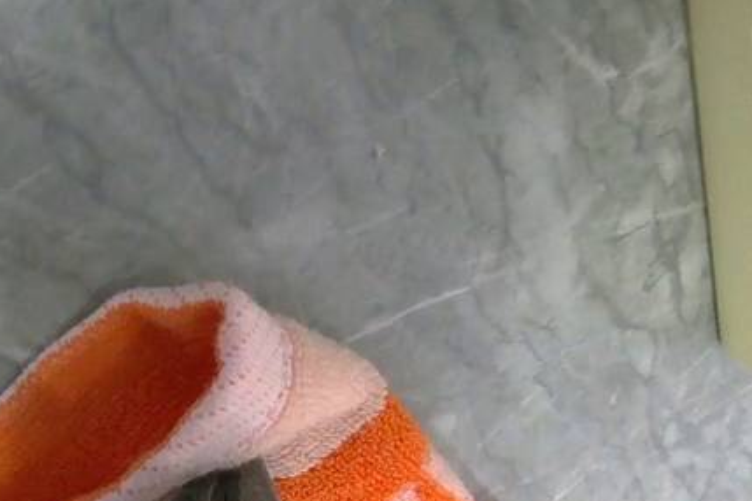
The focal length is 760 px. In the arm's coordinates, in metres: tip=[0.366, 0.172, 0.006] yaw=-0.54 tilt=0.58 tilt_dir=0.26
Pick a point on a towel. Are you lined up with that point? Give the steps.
Towel: pixel (186, 386)
Spot straight below the gripper: (227, 444)
Error right in the picture ≈ -0.013 m
Error up in the picture ≈ 0.023 m
Picture right, in the arm's axes = (cos(yaw), sin(yaw)) = (cos(-0.54), sin(-0.54)) = (0.858, -0.514)
Picture up, in the arm's axes = (-sin(yaw), cos(yaw)) = (0.514, 0.858)
Move = error right × picture right + error up × picture up = -0.013 × (0.858, -0.514) + 0.023 × (0.514, 0.858) = (0.001, 0.026) m
Goal = tip + move = (0.366, 0.172) + (0.001, 0.026) = (0.367, 0.198) m
Distance to move = √(0.001² + 0.026²) = 0.026 m
Lined up (within 0.02 m)? 0.026 ≥ 0.02, so no
